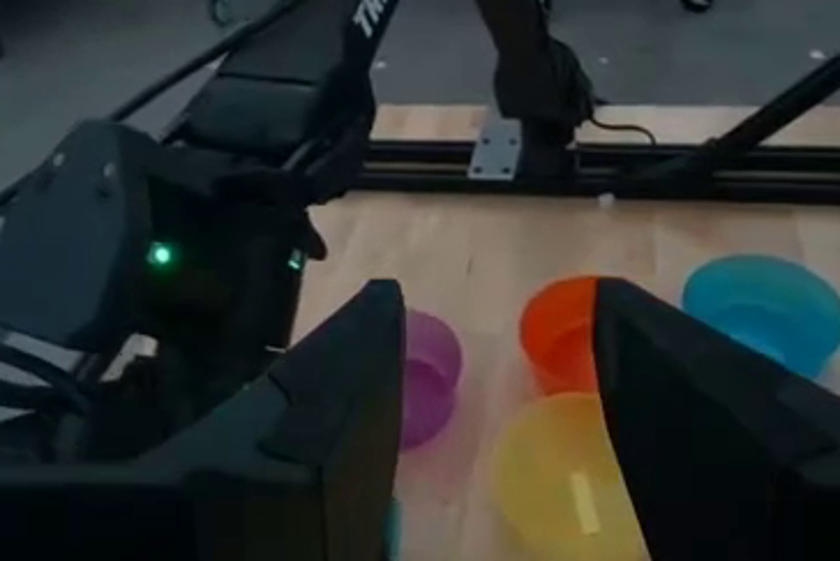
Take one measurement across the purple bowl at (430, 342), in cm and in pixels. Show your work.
True size ≈ 9.3 cm
Edges: (427, 439), (435, 317)
Size in pixels = √((435 - 427)² + (439 - 317)²) = 122 px
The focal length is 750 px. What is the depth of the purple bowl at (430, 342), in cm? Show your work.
Distance = focal length · true size / size in pixels = 750 · 9.3 / 122 = 57.2 cm
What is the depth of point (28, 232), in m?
0.251
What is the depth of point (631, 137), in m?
0.827
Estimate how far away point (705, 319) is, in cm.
61.3
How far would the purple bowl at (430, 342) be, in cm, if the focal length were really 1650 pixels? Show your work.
Distance = focal length · true size / size in pixels = 1650 · 9.3 / 122 = 125.8 cm
